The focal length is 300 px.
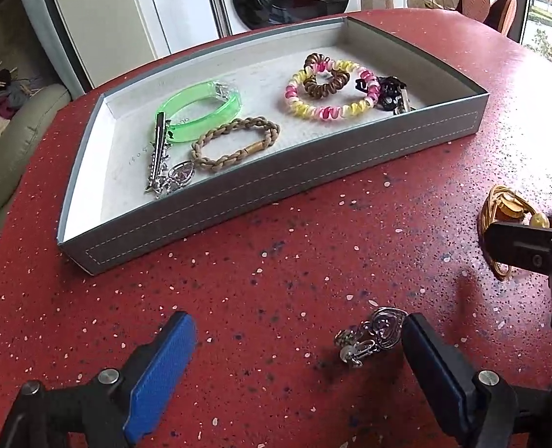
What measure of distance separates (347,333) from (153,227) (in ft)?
0.36

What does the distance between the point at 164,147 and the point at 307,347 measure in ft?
0.53

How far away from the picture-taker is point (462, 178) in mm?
161

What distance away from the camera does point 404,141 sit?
16.6 cm

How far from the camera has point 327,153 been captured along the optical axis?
0.15 m

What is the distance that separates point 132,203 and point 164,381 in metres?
0.14

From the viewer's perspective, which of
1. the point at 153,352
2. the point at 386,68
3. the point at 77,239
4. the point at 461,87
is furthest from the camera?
the point at 386,68

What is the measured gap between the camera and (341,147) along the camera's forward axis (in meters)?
0.15

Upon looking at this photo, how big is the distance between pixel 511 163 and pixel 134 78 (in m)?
0.35

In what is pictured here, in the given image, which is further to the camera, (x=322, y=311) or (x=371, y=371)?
(x=322, y=311)

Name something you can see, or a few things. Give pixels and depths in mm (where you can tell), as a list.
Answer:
- yellow hair tie (502, 204)
- small silver ornament (372, 335): 114 mm

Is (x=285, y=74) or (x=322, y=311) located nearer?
(x=322, y=311)

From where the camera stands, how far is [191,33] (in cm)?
106.6

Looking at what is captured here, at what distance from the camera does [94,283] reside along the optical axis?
0.528ft

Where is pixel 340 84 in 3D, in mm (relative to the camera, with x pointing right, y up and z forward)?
(48, 108, 212)

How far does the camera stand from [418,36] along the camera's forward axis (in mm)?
315

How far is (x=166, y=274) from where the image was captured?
0.16 m

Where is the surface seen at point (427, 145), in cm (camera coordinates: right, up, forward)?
(9.9, 5.3, 17.7)
